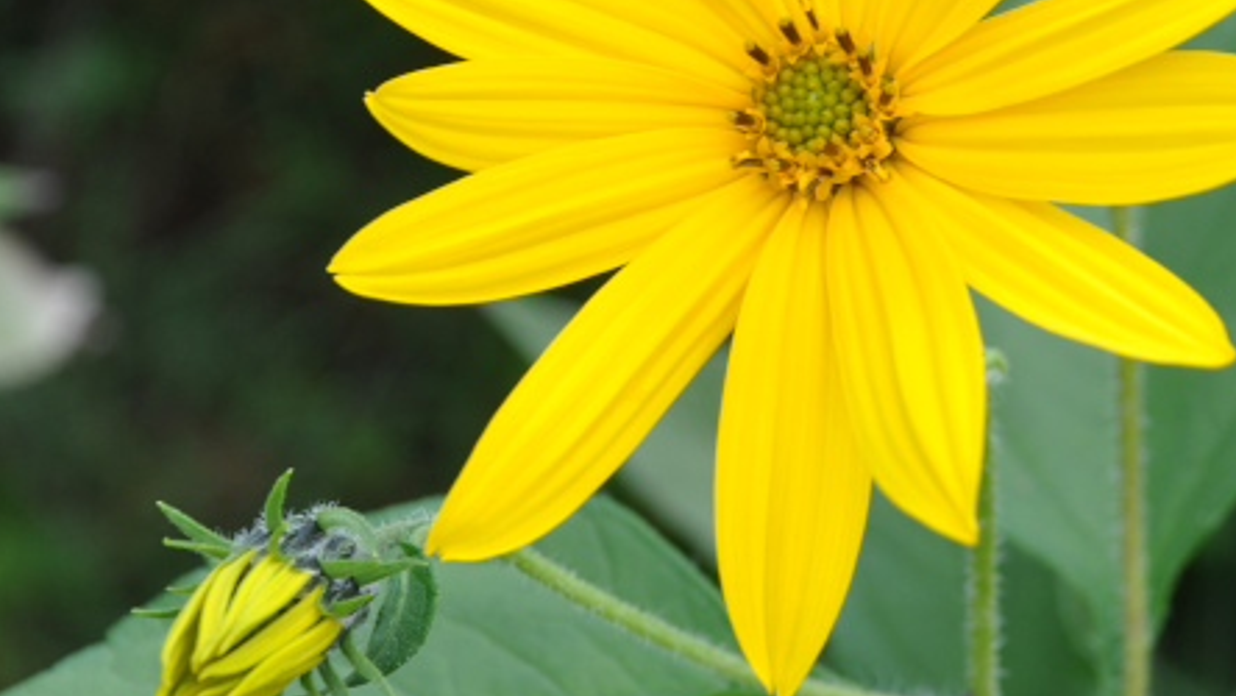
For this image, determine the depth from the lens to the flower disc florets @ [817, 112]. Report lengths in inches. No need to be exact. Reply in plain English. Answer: Relative to the camera, the flower disc florets @ [817, 112] sit at a depth of 9 inches.
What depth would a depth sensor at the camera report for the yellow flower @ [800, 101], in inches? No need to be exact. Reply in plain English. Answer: The camera depth at the yellow flower @ [800, 101] is 9 inches.
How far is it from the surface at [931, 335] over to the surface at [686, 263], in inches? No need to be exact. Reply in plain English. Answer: The distance separating the surface at [931, 335] and the surface at [686, 263] is roughly 1 inch.
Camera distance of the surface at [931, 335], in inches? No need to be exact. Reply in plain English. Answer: The camera depth at the surface at [931, 335] is 8 inches.
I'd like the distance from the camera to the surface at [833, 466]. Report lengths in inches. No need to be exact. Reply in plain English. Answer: The estimated depth of the surface at [833, 466] from the camera is 8 inches.
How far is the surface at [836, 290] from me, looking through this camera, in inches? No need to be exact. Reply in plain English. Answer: From where the picture was taken, the surface at [836, 290] is about 8 inches away.
